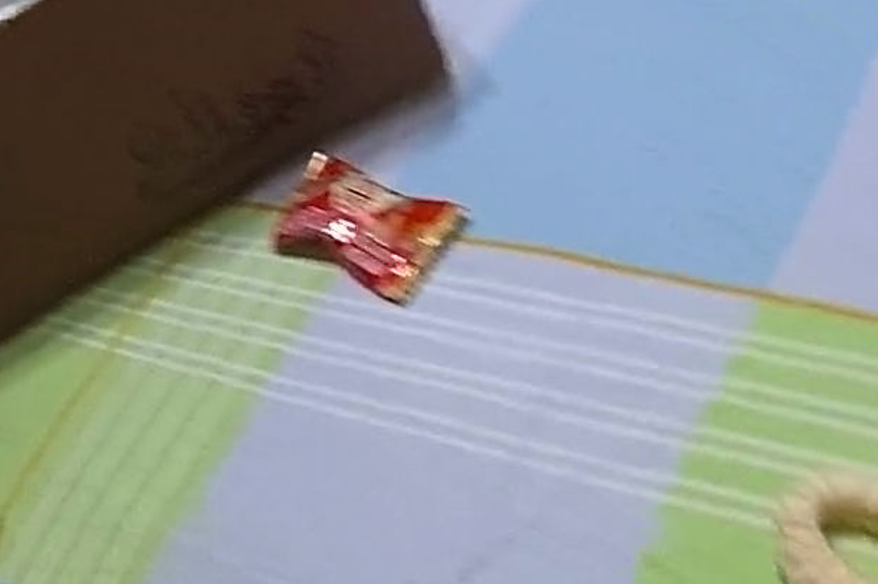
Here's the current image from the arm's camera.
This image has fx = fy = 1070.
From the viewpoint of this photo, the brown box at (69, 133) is thirty-five centimetres away.
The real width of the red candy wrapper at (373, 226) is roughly three centimetres.
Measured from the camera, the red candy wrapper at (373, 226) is thirty-six centimetres away.
